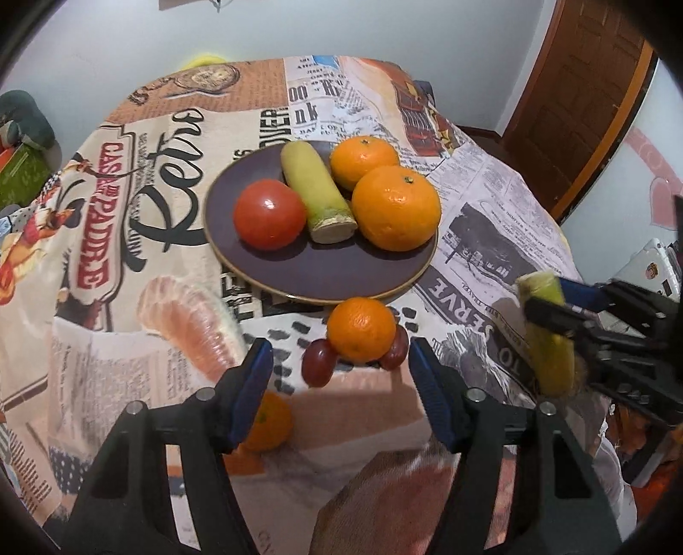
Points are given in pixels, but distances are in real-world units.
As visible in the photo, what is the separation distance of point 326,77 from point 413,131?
0.20m

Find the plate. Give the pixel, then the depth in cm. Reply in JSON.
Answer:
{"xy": [265, 273], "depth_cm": 16.4}

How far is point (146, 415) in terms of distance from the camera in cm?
5.6

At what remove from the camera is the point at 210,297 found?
0.484ft

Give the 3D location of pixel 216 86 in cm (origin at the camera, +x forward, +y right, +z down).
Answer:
(33.5, -22.4, -33.4)

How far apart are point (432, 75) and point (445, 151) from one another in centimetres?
140.6

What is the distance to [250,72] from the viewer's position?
375 mm

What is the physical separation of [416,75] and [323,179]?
59.85 inches

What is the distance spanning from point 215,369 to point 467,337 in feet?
0.56

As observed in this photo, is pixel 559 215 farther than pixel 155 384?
Yes

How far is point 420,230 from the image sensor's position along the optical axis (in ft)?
0.57

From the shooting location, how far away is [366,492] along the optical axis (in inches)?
4.15

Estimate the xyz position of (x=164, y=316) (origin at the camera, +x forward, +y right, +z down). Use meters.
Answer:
(0.139, -0.115, 0.026)

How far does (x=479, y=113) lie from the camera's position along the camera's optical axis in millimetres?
1534

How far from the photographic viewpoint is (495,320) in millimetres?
184

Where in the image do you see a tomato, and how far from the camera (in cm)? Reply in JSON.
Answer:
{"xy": [270, 214], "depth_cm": 15.4}

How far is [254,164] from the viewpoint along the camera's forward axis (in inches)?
8.91

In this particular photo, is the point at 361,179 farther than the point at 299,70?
No

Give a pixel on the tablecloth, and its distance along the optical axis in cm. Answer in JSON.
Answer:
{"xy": [491, 205], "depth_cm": 26.6}

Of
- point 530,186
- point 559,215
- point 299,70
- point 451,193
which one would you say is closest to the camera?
point 451,193
